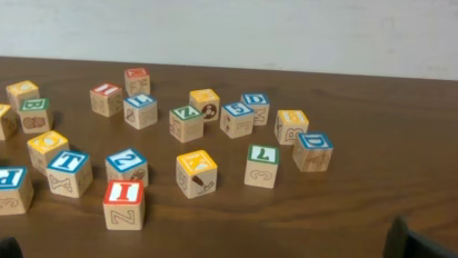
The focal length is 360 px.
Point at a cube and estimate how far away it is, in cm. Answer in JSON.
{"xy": [197, 169], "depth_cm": 32.9}
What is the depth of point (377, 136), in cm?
44.4
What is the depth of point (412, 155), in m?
0.412
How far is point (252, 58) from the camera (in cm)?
60.1
